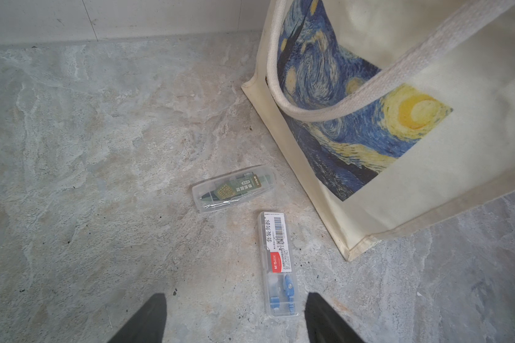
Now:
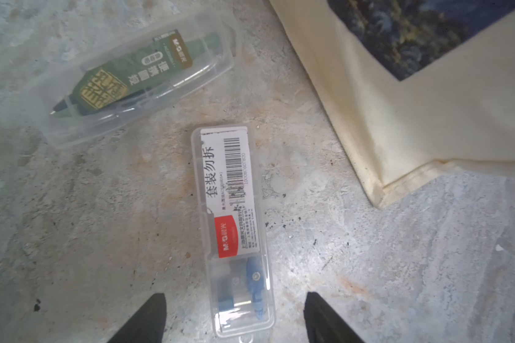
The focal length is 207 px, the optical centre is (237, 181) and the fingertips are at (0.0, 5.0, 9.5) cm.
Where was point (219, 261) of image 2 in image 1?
[272, 274]
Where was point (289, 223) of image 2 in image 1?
[303, 264]
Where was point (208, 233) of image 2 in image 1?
[266, 259]
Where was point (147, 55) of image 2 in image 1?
[243, 181]
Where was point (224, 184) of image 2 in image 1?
[274, 237]
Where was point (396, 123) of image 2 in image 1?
[346, 217]
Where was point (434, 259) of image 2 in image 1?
[383, 295]
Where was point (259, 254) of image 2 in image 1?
[291, 273]
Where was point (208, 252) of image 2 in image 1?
[266, 269]
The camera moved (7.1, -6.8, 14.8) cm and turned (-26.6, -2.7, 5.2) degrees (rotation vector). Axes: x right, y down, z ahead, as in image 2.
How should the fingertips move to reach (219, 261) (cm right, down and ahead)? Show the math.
Same point in image 1: (272, 274)
Lens distortion: small
Corrected for the turn = (272, 274) rotated by (26.6, 2.7, -5.2) degrees = (282, 169)
Disparity in y = 169 - 261 = -92 px
Pixels from centre = 169 - 181 = -12 px
Depth = (focal length × move down - pixels from centre × move ahead) / disparity = (207 × (-6.8) - (-12) × 14.8) / (-92) = (-1407.6 - (-177.6)) / (-92) = -1230 / (-92) = 13.4 cm
Right of the camera ≈ -1.1 cm
Down from the camera ≈ 4.8 cm
Offset = (right, down, depth) - fingertips = (-1.1, 4.8, 13.4) - (0.0, 5.0, 9.5) = (-1.1, -0.2, 3.9) cm
If I closed now, would that point be between the fingertips? no
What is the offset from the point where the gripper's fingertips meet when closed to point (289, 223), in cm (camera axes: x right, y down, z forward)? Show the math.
Same point in image 1: (303, 264)
Lens distortion: small, but non-square pixels can throw off triangulation
Depth ≈ 14.8 cm
Right of the camera ≈ 3.7 cm
Down from the camera ≈ 2.8 cm
Offset = (right, down, depth) - fingertips = (3.7, 2.8, 14.8) - (0.0, 5.0, 9.5) = (3.7, -2.2, 5.3) cm
If I closed now, would that point be between the fingertips? no
